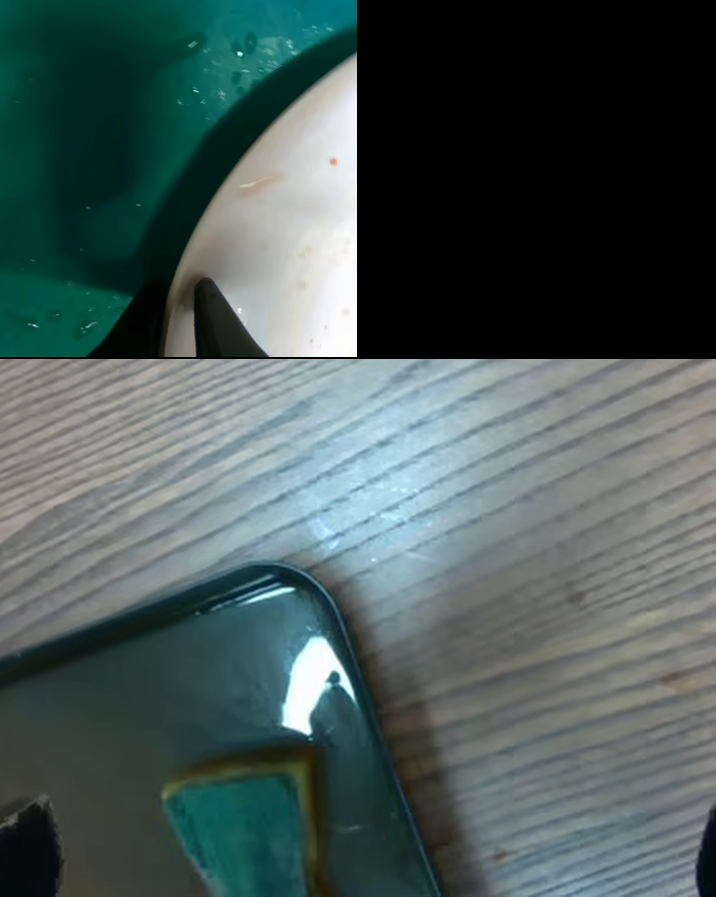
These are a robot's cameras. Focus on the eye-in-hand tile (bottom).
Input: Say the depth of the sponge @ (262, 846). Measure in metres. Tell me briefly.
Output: Roughly 0.240 m from the viewpoint.
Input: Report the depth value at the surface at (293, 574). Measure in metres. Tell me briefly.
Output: Roughly 0.241 m.
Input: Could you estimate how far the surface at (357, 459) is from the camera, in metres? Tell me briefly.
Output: I'd say 0.247 m.
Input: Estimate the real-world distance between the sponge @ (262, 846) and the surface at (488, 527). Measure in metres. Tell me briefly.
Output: Straight line: 0.140 m.
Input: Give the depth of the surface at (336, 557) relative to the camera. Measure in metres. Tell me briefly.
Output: 0.252 m from the camera.
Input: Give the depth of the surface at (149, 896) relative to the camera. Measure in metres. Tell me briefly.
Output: The camera is 0.274 m from the surface at (149, 896).
